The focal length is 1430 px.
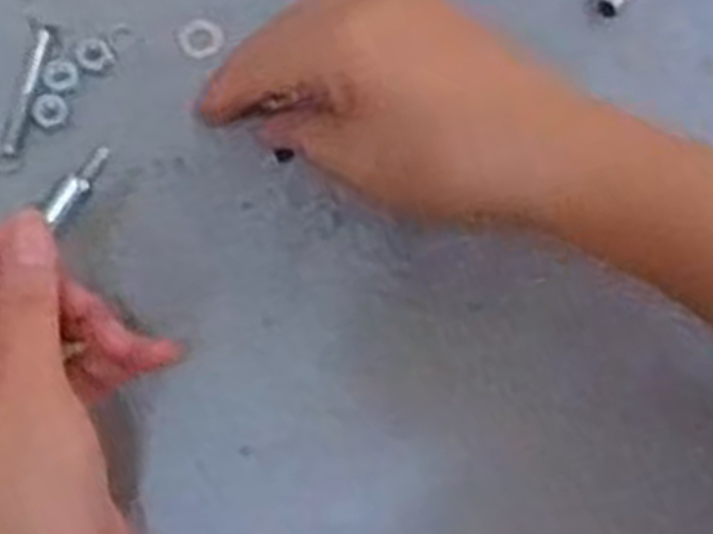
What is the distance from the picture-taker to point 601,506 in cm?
48.3

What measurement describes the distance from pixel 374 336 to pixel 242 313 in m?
0.048

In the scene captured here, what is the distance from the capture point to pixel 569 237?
45.3 cm

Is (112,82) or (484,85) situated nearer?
(484,85)

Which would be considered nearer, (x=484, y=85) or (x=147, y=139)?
(x=484, y=85)

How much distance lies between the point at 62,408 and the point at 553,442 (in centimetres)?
17.1

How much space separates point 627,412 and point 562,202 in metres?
0.088

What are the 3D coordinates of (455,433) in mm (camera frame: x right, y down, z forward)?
(34, 57, 494)

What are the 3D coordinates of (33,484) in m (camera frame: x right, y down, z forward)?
(-0.094, 0.063, 0.411)

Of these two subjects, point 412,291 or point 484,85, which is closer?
point 484,85

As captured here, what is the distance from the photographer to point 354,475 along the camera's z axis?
0.491 m

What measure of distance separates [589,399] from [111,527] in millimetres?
173

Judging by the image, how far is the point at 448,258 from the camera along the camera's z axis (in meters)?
0.515

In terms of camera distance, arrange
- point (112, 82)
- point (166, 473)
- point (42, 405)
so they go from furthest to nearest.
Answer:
point (112, 82)
point (166, 473)
point (42, 405)

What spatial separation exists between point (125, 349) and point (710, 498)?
201 millimetres

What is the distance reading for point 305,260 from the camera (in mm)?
518

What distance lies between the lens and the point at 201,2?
553 mm

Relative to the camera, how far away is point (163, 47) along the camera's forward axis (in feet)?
1.790

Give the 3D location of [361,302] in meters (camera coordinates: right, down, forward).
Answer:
(0.002, 0.013, 0.511)

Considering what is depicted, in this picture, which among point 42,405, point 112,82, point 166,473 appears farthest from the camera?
point 112,82

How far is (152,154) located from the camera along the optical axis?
1.740 feet

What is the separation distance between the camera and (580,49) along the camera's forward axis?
549 millimetres

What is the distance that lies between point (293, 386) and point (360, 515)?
5.1 centimetres
